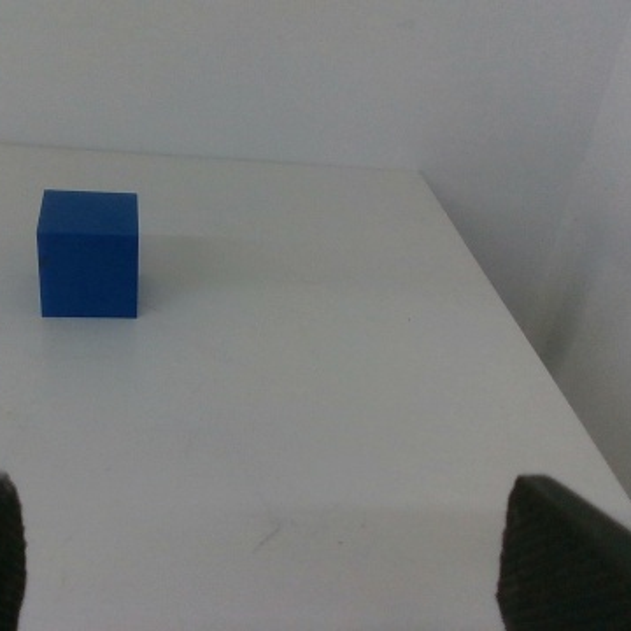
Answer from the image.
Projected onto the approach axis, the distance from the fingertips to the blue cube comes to 29.3 centimetres.
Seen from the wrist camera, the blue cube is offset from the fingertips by 7.7 centimetres to the left.
